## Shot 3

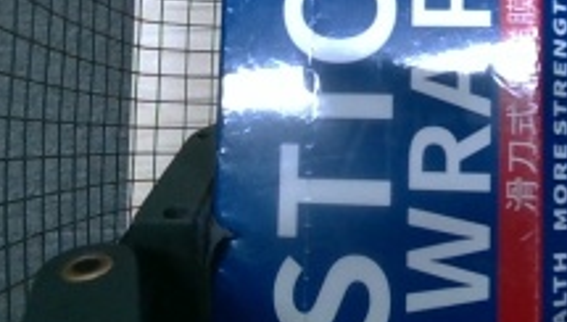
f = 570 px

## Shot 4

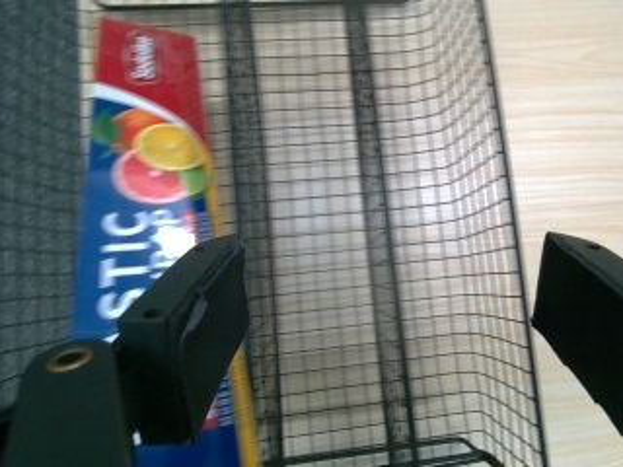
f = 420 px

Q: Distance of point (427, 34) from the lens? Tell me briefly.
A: Roughly 34.0 cm.
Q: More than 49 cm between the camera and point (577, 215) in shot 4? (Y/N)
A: N
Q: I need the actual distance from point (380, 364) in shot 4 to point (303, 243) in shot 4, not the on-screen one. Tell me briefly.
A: Around 10.7 cm.
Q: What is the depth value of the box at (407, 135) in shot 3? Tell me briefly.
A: 7.4 cm, roughly.
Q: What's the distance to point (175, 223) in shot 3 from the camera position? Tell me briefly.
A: Roughly 7.3 cm from the viewpoint.
